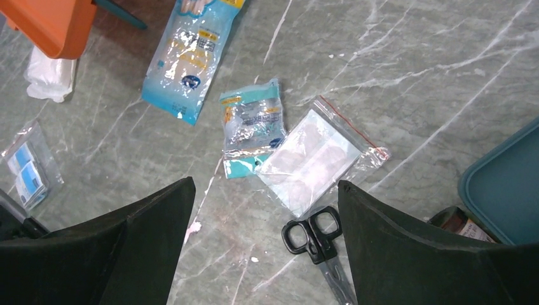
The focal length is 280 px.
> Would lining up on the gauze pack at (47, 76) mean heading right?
No
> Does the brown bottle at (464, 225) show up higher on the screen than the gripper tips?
No
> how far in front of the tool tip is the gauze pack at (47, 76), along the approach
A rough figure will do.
10 in
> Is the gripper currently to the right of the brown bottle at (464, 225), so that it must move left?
No
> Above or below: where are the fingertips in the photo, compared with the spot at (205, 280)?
Above
